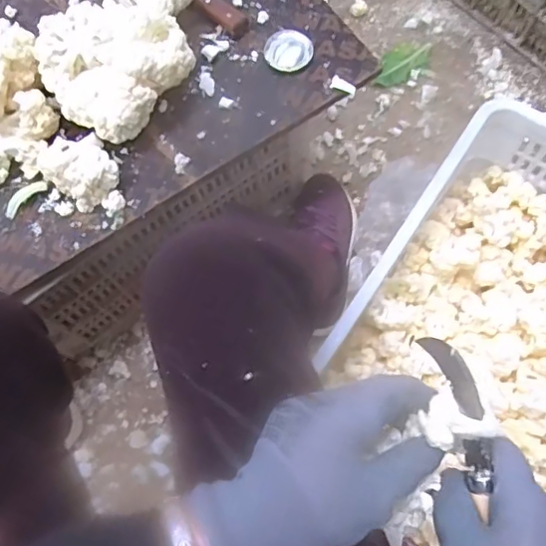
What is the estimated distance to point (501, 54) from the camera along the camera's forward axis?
1127 millimetres

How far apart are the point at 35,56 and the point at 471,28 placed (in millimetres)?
874

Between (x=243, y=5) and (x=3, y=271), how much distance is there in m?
0.50

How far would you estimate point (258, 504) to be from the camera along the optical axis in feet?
1.04

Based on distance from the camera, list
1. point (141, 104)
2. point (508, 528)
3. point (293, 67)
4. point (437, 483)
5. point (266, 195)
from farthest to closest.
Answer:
point (266, 195) → point (293, 67) → point (141, 104) → point (437, 483) → point (508, 528)

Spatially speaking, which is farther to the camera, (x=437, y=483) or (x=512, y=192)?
(x=512, y=192)

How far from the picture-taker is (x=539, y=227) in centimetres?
77.4

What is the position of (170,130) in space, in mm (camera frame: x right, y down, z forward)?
(-135, -189, 744)

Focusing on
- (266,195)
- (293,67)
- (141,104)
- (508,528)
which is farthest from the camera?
(266,195)

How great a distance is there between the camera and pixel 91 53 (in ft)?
2.32

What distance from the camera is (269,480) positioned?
32.4cm

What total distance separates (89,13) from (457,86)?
2.321ft

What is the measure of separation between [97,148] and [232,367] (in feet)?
1.36

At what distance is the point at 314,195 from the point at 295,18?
0.960 feet

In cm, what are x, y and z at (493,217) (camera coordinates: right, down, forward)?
(30.5, -7.6, 77.8)

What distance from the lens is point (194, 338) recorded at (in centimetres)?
41.9

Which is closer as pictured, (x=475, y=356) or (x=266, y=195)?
(x=475, y=356)

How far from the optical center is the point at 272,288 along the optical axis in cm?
42.5

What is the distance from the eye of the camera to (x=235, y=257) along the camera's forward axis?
429 mm

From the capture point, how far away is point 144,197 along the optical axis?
71.3cm

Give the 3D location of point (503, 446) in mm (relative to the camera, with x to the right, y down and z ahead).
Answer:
(142, 107, 346)

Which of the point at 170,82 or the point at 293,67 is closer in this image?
the point at 170,82

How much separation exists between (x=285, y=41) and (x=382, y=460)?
2.055ft
